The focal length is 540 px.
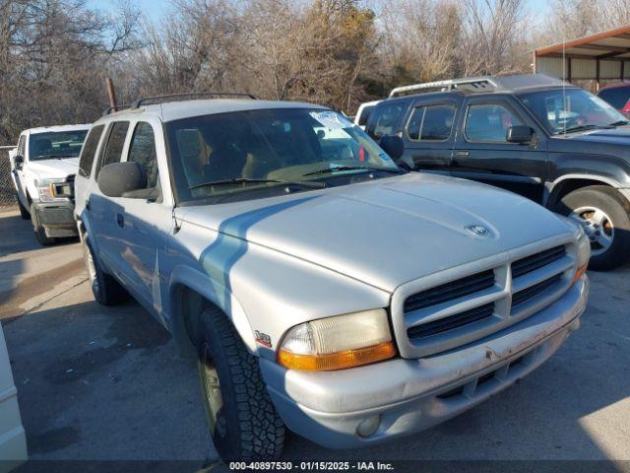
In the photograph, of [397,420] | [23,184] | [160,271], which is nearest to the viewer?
[397,420]

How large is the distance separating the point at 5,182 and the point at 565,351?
14.4 m

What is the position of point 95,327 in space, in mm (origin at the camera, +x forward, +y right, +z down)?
(5016, -2035, 846)

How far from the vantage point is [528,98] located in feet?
19.7

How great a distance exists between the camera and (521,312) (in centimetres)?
254

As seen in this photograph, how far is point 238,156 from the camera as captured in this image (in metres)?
3.46

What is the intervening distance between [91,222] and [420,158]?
4.08 m

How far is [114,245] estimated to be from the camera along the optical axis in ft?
14.2

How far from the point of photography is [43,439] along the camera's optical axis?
10.8 feet

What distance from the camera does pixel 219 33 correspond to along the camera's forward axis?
22.8m

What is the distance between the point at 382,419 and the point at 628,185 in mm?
3910

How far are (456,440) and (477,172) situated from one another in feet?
13.3

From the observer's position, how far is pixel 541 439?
282cm

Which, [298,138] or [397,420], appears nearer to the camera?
[397,420]

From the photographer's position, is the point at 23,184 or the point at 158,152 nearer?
the point at 158,152

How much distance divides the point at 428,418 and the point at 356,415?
1.16 ft

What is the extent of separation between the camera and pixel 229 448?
2625mm

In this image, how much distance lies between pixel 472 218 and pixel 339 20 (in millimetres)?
21511

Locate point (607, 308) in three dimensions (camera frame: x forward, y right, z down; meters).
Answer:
(4.39, 2.38, 0.59)

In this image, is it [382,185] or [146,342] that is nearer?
[382,185]

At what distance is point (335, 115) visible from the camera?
14.1 feet

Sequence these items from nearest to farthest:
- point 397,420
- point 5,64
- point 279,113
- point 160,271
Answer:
point 397,420 → point 160,271 → point 279,113 → point 5,64

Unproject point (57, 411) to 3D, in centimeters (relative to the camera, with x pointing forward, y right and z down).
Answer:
(359, -171, 116)
